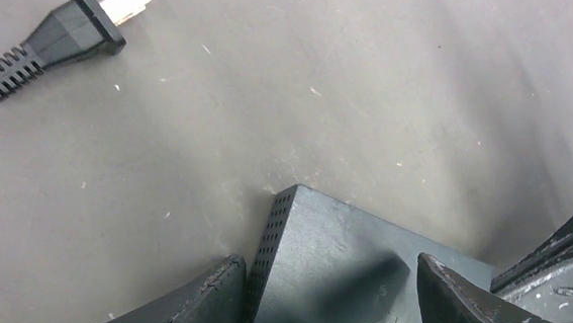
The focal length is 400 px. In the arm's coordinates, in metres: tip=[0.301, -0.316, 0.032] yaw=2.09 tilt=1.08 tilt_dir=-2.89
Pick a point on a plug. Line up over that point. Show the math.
Plug: at (79, 28)
Where the gripper would land: (331, 265)
Gap right in the image ≈ -0.086 m
Gap up in the image ≈ 0.069 m
Image right, in the arm's axes = (cos(yaw), sin(yaw)) = (cos(2.09), sin(2.09)) = (-0.496, 0.868)
Image up, in the arm's axes = (-sin(yaw), cos(yaw)) = (-0.868, -0.496)
Move = gap right × image right + gap up × image up = -0.086 × (-0.496, 0.868) + 0.069 × (-0.868, -0.496) = (-0.017, -0.109) m
Target = tip + move = (0.301, -0.316) + (-0.017, -0.109) = (0.284, -0.425) m
Distance to move = √((-0.017)² + (-0.109)²) = 0.110 m
Lined up to begin with (within 0.02 m)? 0.110 ≥ 0.02, so no
